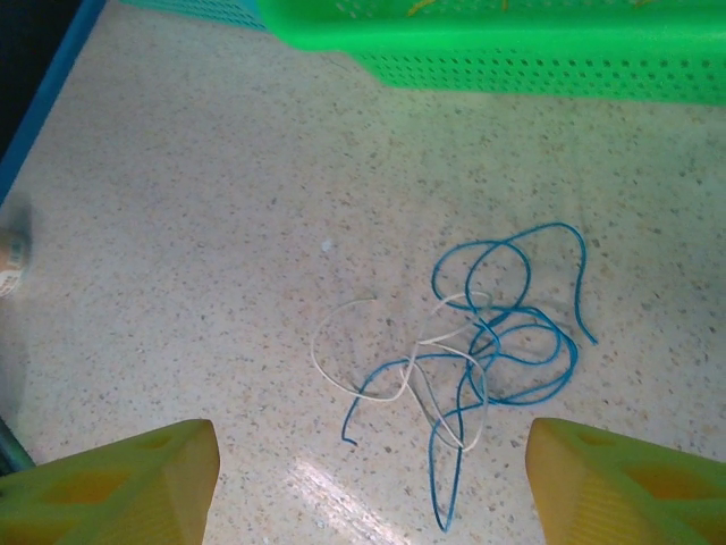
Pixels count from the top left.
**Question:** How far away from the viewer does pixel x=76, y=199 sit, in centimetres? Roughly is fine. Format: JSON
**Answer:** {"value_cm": 46}

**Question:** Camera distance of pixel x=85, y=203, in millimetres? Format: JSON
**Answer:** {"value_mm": 451}

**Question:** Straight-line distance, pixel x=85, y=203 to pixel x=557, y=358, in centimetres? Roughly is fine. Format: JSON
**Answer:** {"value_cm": 46}

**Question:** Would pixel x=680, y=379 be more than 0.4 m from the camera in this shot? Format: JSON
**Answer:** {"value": false}

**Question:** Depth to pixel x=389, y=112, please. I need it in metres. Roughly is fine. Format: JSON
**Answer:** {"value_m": 0.31}

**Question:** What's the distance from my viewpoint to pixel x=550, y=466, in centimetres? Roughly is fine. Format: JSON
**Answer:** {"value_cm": 8}

